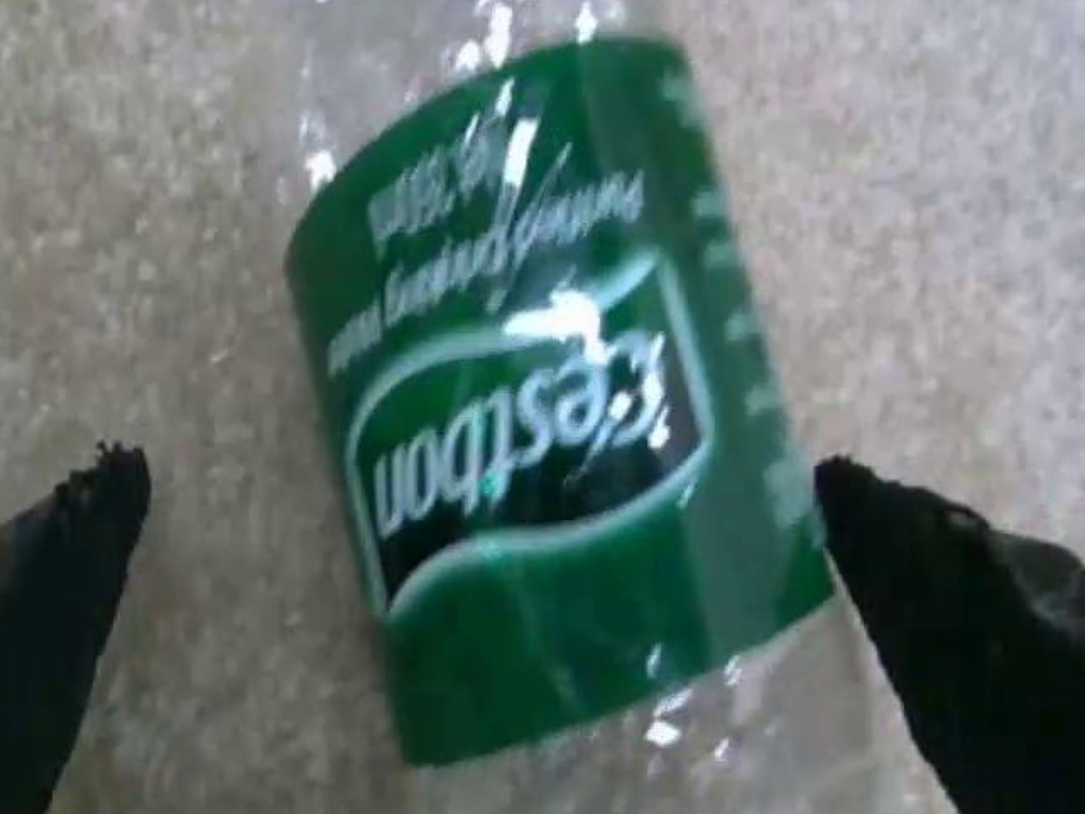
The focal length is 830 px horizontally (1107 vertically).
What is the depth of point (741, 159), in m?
0.194
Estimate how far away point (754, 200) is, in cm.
19.2
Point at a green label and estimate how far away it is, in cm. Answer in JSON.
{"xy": [578, 490], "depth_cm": 8.6}
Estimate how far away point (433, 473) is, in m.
0.091
